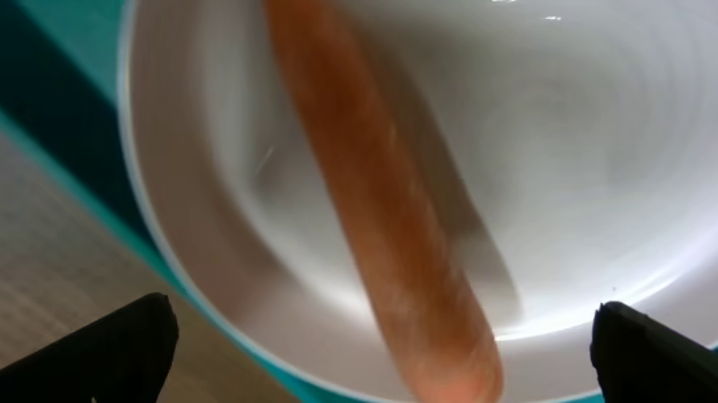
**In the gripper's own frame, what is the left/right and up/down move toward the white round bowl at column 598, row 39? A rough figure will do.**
0.05 m to the right, then 0.05 m up.

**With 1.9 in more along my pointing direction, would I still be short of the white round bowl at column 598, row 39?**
No.

